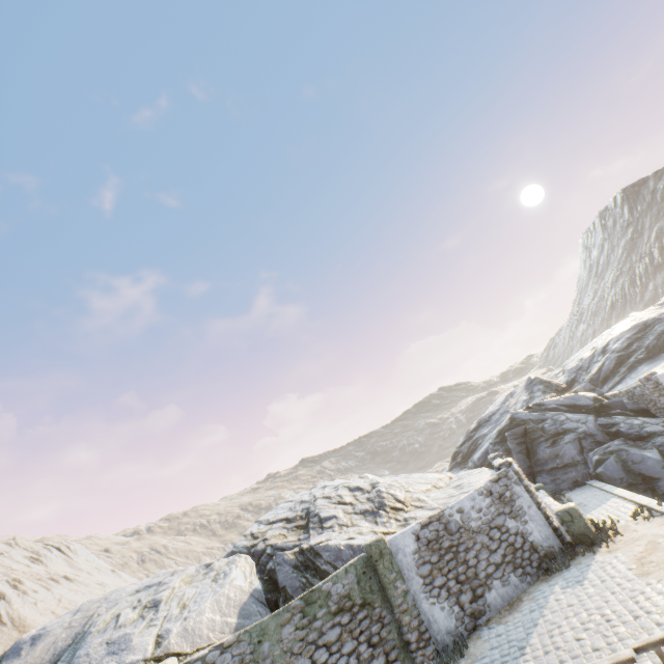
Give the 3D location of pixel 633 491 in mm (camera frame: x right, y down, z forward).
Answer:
(13979, 7386, 15398)

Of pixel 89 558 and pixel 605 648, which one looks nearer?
pixel 605 648

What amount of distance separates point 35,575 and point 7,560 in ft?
18.0

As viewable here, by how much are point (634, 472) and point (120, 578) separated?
74825 millimetres

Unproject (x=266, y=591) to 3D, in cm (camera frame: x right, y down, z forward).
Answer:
(-249, 984, 1257)

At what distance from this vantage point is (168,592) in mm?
12102

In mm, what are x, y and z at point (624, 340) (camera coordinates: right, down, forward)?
(23422, 707, 26625)

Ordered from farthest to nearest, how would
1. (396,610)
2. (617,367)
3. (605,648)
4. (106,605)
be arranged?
1. (617,367)
2. (106,605)
3. (396,610)
4. (605,648)

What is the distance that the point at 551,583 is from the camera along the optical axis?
985 centimetres

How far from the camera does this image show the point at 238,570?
13.0 m

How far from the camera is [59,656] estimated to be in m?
11.4

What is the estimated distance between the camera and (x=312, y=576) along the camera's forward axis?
39.2 feet

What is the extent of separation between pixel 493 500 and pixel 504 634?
12.3 feet

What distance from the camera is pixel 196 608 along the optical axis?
35.6 feet

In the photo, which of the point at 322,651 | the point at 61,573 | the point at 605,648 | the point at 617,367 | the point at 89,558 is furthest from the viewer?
the point at 89,558

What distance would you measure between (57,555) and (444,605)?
72944mm

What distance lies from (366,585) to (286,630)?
2433 mm

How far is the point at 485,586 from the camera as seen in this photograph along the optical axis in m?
10.2

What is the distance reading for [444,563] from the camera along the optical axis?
10.3m

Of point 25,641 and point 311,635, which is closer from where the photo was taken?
point 311,635

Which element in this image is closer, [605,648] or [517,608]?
[605,648]

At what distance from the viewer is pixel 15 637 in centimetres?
2467

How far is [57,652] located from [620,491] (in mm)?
21971
